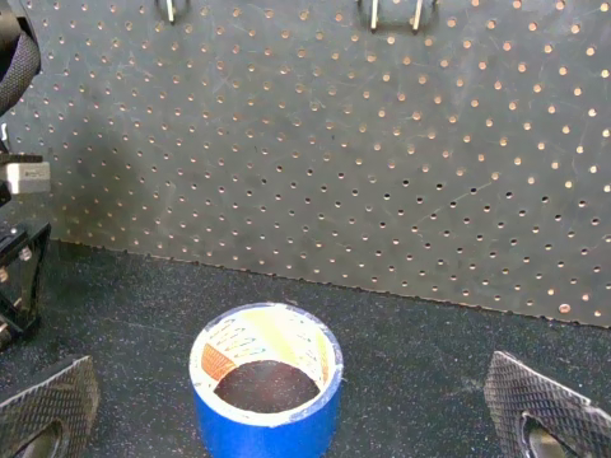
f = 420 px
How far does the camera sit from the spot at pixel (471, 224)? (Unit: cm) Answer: 33.3
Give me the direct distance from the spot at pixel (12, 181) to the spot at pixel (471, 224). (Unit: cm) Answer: 35.0
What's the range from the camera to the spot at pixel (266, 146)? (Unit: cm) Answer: 34.4
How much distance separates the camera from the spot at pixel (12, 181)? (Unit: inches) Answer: 11.7
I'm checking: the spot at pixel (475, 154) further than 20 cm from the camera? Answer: yes
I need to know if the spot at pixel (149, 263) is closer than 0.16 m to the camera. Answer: no
